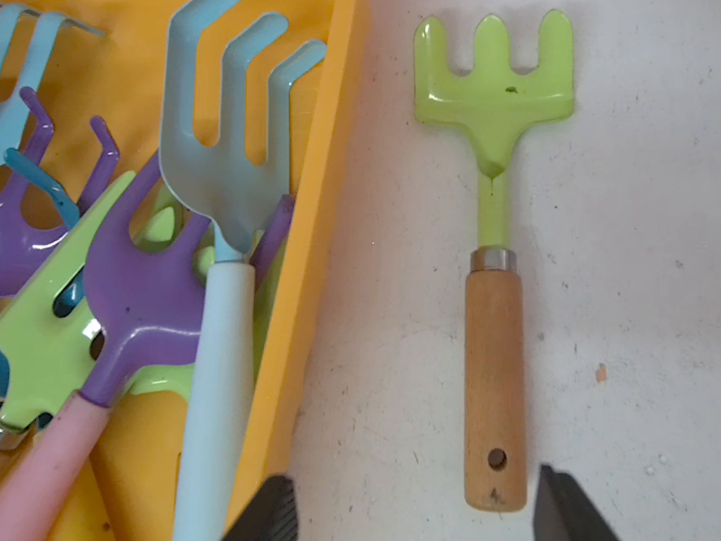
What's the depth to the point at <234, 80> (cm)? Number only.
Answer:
24.7
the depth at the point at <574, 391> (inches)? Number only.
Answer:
8.4
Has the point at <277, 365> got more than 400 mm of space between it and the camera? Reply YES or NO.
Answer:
NO
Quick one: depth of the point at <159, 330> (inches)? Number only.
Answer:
9.4
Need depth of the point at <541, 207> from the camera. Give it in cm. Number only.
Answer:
22.9
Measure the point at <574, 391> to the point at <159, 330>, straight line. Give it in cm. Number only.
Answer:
16.8
